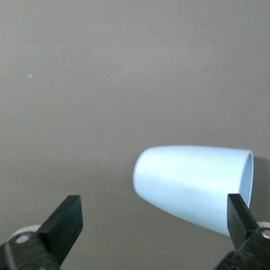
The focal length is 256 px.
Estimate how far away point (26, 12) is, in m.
0.389
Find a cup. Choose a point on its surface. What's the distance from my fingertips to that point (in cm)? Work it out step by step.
Where the fingertips would meet: pixel (155, 211), depth ≈ 16.4 cm
Cup: pixel (192, 183), depth ≈ 21.6 cm
Forward = object depth - fingertip depth = 21.6 - 16.4 = 5.2 cm
Right of the fingertips ≈ 2.8 cm
Down from the fingertips ≈ -0.4 cm
Straight-line distance = √(forward² + right² + down²) = √(5.2² + 2.8² + (-0.4)²) = 5.9 cm
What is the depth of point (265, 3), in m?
0.271
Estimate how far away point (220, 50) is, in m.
0.286
